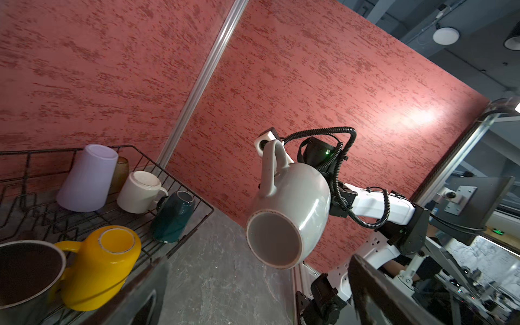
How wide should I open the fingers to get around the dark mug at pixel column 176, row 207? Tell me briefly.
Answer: That'd be about 3.4 inches.
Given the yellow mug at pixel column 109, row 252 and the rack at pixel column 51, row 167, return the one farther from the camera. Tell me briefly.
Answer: Looks like the rack.
